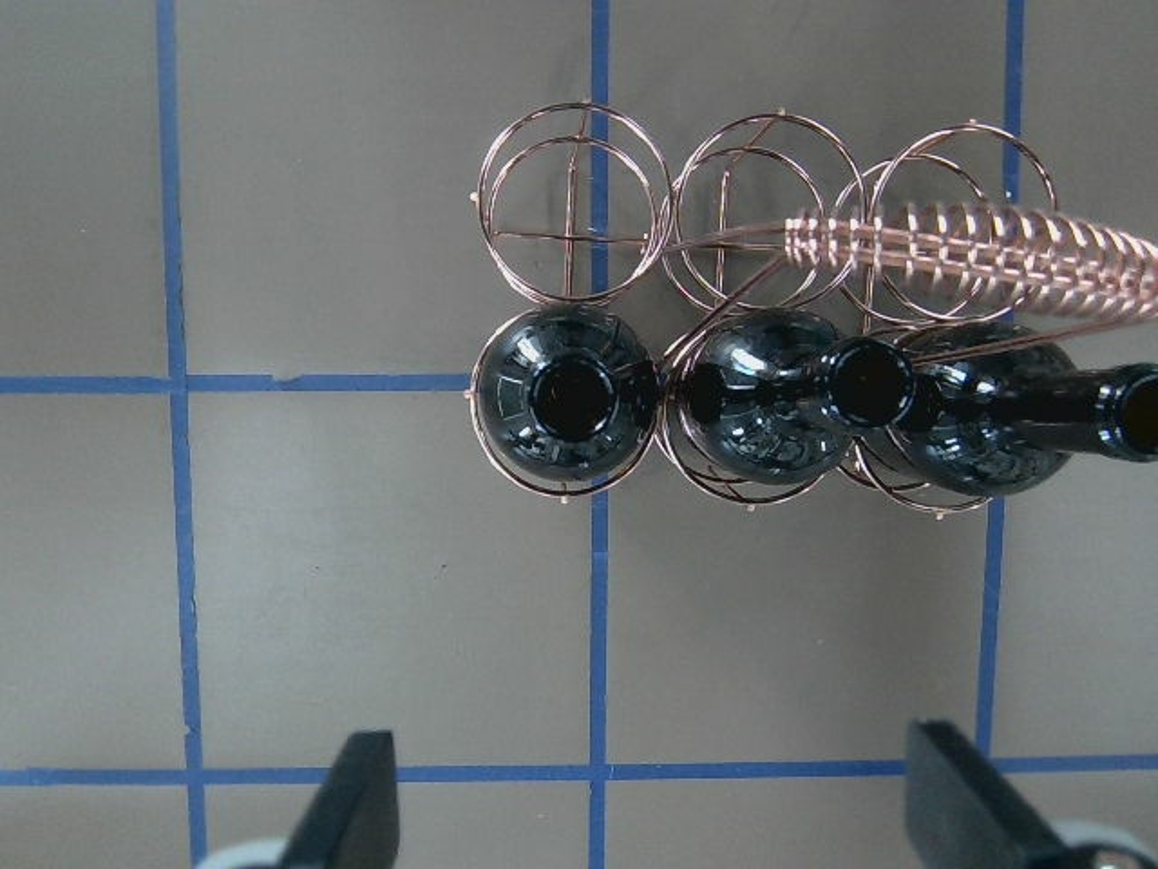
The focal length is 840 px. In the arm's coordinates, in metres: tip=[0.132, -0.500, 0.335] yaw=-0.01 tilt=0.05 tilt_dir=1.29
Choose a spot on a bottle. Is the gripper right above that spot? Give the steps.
Bottle: pixel (565, 379)
Where the gripper would land: (598, 507)
Error right in the picture: about -0.016 m
Error up in the picture: about 0.071 m
Picture right, in the arm's axes = (cos(yaw), sin(yaw)) = (cos(-0.01), sin(-0.01)) = (1.000, -0.010)
Picture up, in the arm's axes = (-sin(yaw), cos(yaw)) = (0.010, 1.000)
Move = error right * picture right + error up * picture up = -0.016 * (1.000, -0.010) + 0.071 * (0.010, 1.000) = (-0.015, 0.071) m
Target = tip + move = (0.132, -0.500) + (-0.015, 0.071) = (0.117, -0.429) m
Length of the move = sqrt((-0.015)^2 + 0.071^2) = 0.073 m
Lined up (within 0.02 m)? 0.073 >= 0.02, so no
